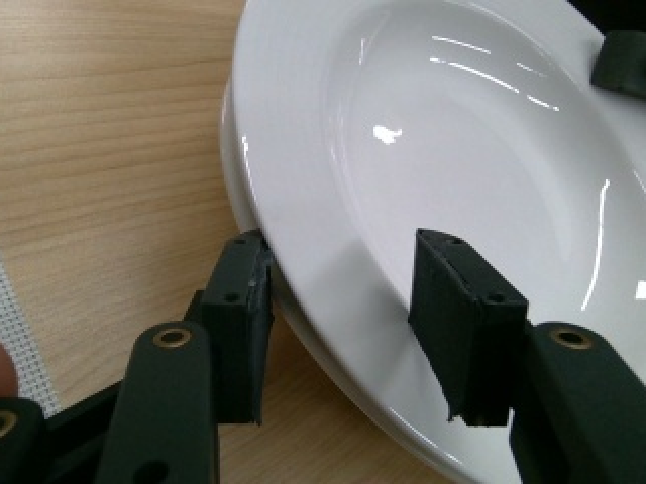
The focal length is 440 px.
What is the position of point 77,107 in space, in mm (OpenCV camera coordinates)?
(-88, -48, 153)

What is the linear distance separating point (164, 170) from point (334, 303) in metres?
0.096

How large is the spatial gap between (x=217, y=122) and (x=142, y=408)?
0.150 m

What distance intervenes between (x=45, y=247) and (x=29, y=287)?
13mm

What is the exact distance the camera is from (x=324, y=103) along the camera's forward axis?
12.9 centimetres

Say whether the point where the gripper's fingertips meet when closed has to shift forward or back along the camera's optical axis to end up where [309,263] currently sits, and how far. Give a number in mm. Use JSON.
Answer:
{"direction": "back", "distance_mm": 19}

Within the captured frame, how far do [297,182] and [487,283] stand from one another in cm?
4.8

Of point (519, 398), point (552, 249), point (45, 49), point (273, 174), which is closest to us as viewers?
point (519, 398)

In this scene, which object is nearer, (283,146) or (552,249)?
(283,146)

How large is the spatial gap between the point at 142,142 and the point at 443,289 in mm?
126

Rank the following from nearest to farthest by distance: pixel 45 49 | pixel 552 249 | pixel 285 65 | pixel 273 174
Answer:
1. pixel 273 174
2. pixel 285 65
3. pixel 45 49
4. pixel 552 249

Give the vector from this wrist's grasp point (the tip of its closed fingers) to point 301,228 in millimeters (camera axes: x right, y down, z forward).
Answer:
(-10, -10, -16)

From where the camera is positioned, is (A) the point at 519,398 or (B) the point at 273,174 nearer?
(A) the point at 519,398

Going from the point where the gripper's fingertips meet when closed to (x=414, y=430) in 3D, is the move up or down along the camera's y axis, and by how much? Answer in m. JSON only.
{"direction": "down", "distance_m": 0.031}

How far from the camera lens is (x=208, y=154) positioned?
17.3 cm

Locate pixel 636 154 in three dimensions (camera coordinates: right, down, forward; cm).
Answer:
(14.2, -4.0, 20.4)

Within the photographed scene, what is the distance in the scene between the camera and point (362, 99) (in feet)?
0.546

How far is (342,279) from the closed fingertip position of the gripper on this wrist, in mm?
17

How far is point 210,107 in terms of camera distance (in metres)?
0.187

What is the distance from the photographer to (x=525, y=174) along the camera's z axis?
20.7 cm

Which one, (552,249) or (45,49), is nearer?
(45,49)

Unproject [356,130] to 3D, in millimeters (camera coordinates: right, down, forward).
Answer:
(12, -41, 162)

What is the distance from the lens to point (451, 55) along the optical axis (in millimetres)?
192

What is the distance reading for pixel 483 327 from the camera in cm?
7.0

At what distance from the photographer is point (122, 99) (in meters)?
0.165

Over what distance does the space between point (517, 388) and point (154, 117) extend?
0.508 feet

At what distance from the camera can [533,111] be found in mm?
206
